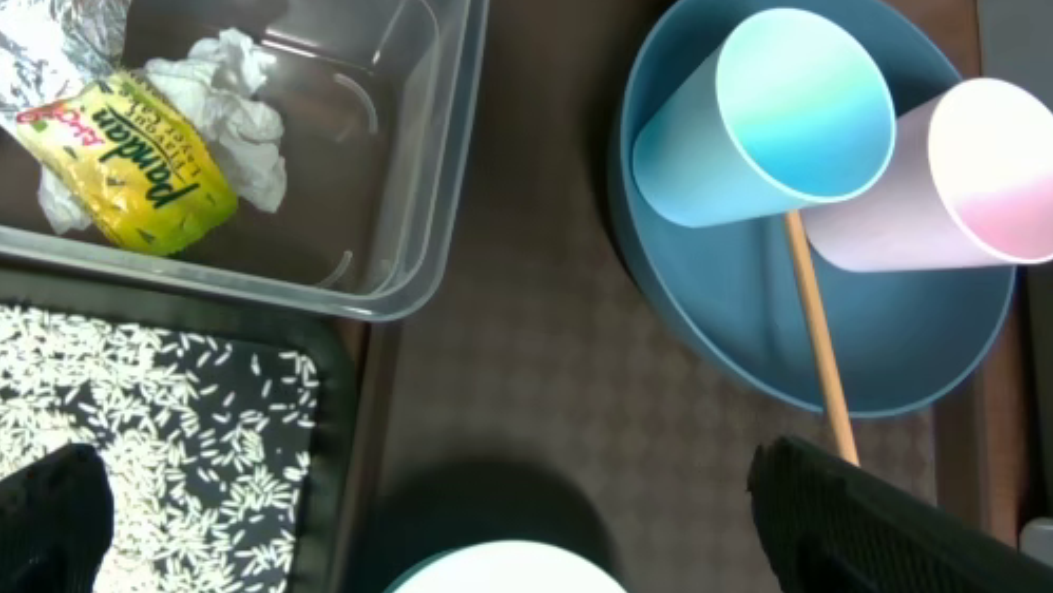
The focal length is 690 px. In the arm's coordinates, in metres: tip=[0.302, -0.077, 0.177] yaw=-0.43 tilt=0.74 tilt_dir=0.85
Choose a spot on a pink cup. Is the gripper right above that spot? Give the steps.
Pink cup: pixel (978, 199)
Where the gripper would land: (303, 432)
Error right in the image ≈ 0.276 m
Error up in the image ≈ 0.098 m
Image right, in the arm's axes = (cos(yaw), sin(yaw)) = (cos(-0.43), sin(-0.43)) = (0.909, -0.417)
Image up, in the arm's axes = (-sin(yaw), cos(yaw)) = (0.417, 0.909)
Move = error right × image right + error up × image up = 0.276 × (0.909, -0.417) + 0.098 × (0.417, 0.909) = (0.292, -0.026) m
New position = tip + move = (0.302, -0.077) + (0.292, -0.026) = (0.594, -0.103) m
Distance to move = √(0.292² + (-0.026)²) = 0.293 m
Lined up (within 0.02 m)? 0.293 ≥ 0.02, so no
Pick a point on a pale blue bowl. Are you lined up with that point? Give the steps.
Pale blue bowl: pixel (916, 319)
Where the gripper would land: (303, 432)
Error right in the image ≈ 0.277 m
Error up in the image ≈ 0.050 m
Image right, in the arm's axes = (cos(yaw), sin(yaw)) = (cos(-0.43), sin(-0.43)) = (0.909, -0.417)
Image up, in the arm's axes = (-sin(yaw), cos(yaw)) = (0.417, 0.909)
Move = error right × image right + error up × image up = 0.277 × (0.909, -0.417) + 0.050 × (0.417, 0.909) = (0.273, -0.070) m
New position = tip + move = (0.302, -0.077) + (0.273, -0.070) = (0.575, -0.147) m
Distance to move = √(0.273² + (-0.070)²) = 0.282 m
Lined up (within 0.02 m)? 0.282 ≥ 0.02, so no
